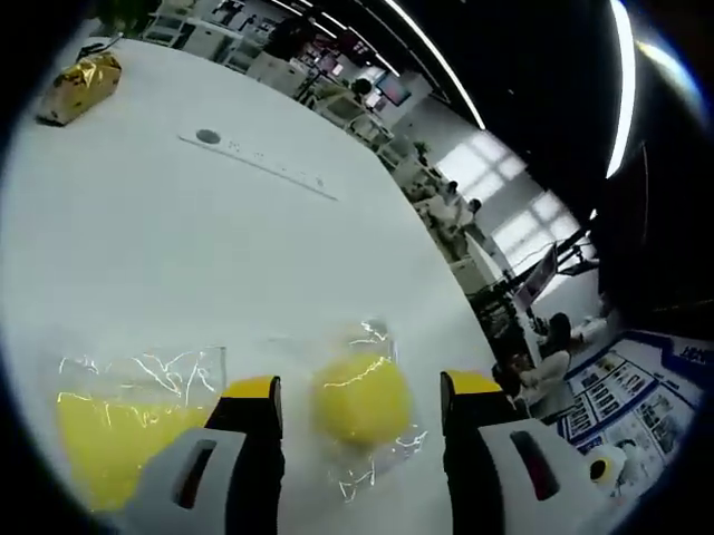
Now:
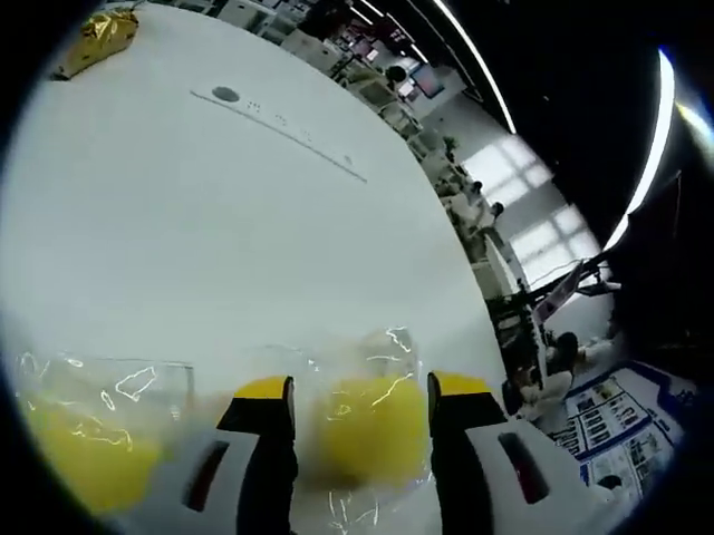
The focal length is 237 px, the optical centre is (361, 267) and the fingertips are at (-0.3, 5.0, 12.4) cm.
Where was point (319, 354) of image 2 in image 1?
[307, 341]
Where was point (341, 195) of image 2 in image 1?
[318, 216]
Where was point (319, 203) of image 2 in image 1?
[299, 225]
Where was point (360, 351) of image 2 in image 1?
[342, 338]
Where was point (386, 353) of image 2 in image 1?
[366, 338]
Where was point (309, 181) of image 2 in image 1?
[288, 207]
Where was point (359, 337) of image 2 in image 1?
[341, 327]
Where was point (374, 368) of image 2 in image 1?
[356, 350]
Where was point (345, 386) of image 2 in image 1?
[331, 365]
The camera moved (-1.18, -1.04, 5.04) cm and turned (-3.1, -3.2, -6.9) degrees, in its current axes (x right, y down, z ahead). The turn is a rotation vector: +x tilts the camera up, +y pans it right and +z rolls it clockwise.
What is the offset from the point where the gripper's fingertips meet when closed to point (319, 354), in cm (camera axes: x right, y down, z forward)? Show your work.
Match in image 1: (307, 341)
Lens distortion: small
With the camera's turn undone = (307, 341) rotated by (3.1, 3.2, 6.9) degrees = (314, 320)
Shift in y = 320 - 354 = -34 px
Pixels from centre = 320 - 267 = 53 px
Depth = (focal length × move down - pixels from centre × move ahead) / shift = (237 × (-1.04) - 53 × 5.04) / (-34) = (-246.48 - 267.12) / (-34) = -513.6 / (-34) = 15.1 cm
Right of the camera ≈ -2.9 cm
Down from the camera ≈ 5.9 cm
From the fingertips = (right, down, depth) - fingertips = (-2.9, 5.9, 15.1) - (-0.3, 5.0, 12.4) = (-2.6, 0.9, 2.7) cm
Would closing now pinch that exact spot? no
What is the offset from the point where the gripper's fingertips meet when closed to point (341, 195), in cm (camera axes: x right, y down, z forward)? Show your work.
Match in image 1: (318, 216)
Lens distortion: small
With the camera's turn undone = (318, 216) rotated by (3.1, 3.2, 6.9) degrees = (338, 199)
Shift in y = 199 - 195 = 4 px, too small to triangulate
Depth by eye ≈ 28.2 cm
Right of the camera ≈ -2.5 cm
Down from the camera ≈ -8.9 cm
From the fingertips = (right, down, depth) - fingertips = (-2.5, -8.9, 28.2) - (-0.3, 5.0, 12.4) = (-2.2, -13.9, 15.8) cm
Would closing now pinch that exact spot? no
